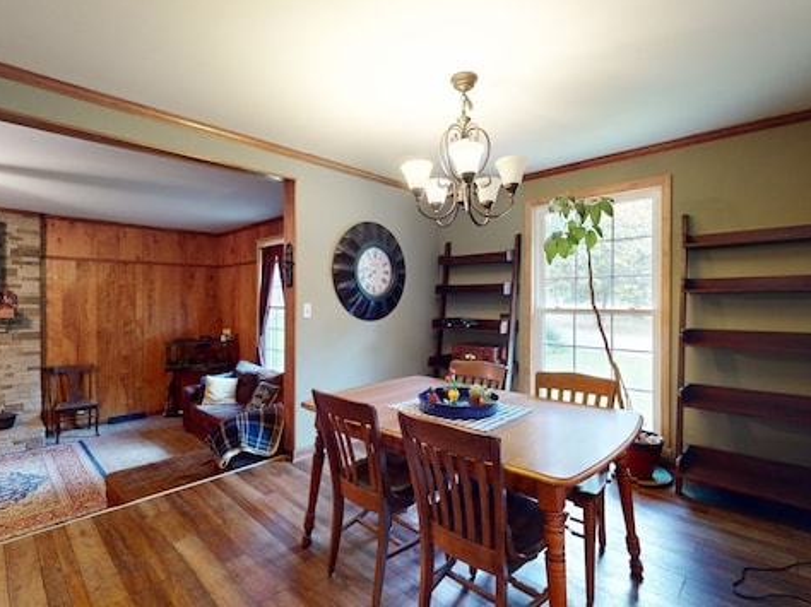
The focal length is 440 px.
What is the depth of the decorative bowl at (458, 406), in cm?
198.5
